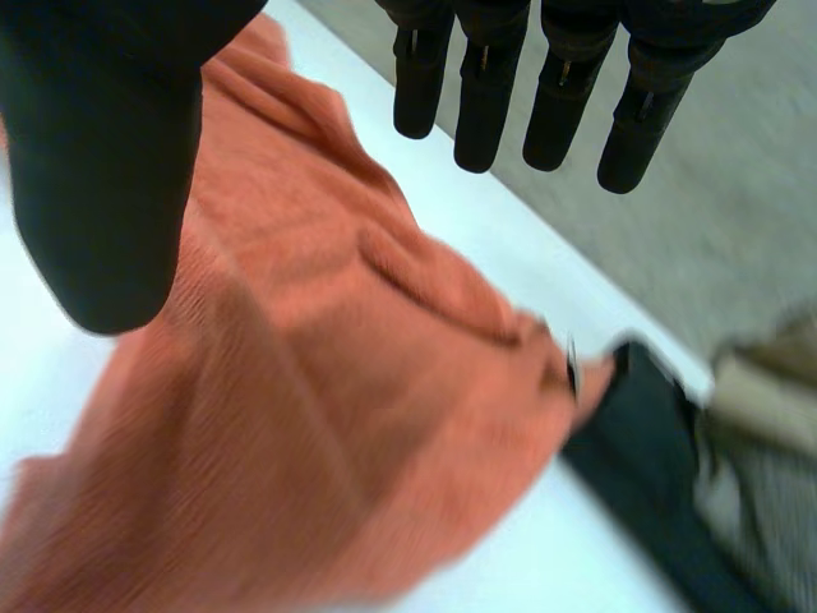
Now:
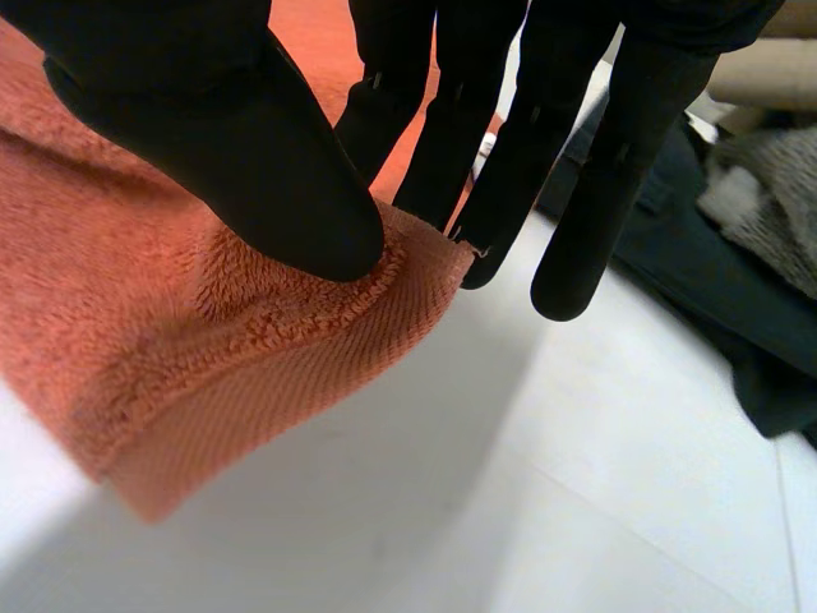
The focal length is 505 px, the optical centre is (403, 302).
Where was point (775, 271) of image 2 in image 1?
[750, 579]
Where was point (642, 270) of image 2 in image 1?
[637, 536]
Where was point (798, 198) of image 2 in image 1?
[772, 526]
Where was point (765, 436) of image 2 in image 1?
out of view
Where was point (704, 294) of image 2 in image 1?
[688, 577]
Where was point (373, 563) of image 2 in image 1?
out of view
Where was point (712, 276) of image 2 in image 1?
[697, 565]
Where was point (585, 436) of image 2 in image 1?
out of view
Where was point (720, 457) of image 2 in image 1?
out of view
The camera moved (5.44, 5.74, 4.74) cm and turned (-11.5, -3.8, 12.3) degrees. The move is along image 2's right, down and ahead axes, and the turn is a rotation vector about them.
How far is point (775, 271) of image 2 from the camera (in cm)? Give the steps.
In image 1: (750, 579)
Lens distortion: small
Corrected for the turn = (750, 579) rotated by (11.5, 3.8, -12.3) degrees = (815, 391)
Disparity in y = 391 - 271 = 120 px
Pixels from centre = 391 - 302 = 89 px
Depth = (focal length × move down - pixels from centre × move ahead) / disparity = (505 × 5.74 - 89 × 4.74) / 120 = (2898.7 - 421.86) / 120 = 2476.84 / 120 = 20.6 cm
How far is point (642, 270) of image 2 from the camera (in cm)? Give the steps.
In image 1: (637, 536)
Lens distortion: small
Corrected for the turn = (637, 536) rotated by (11.5, 3.8, -12.3) degrees = (697, 373)
Disparity in y = 373 - 270 = 103 px
Pixels from centre = 373 - 302 = 71 px
Depth = (focal length × move down - pixels from centre × move ahead) / disparity = (505 × 5.74 - 71 × 4.74) / 103 = (2898.7 - 336.54) / 103 = 2562.16 / 103 = 24.9 cm
